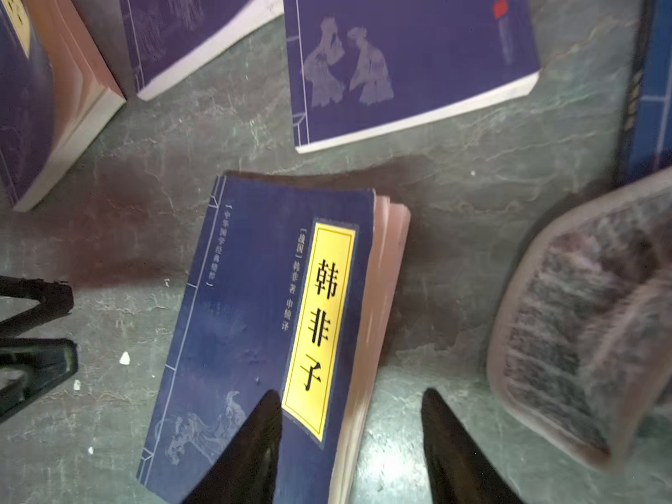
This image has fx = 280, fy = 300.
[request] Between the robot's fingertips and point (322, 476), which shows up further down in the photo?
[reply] point (322, 476)
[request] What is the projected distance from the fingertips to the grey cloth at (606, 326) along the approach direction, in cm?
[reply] 2.5 centimetres
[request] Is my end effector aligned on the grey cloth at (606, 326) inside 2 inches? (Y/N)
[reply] N
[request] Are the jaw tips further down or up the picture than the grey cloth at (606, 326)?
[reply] down
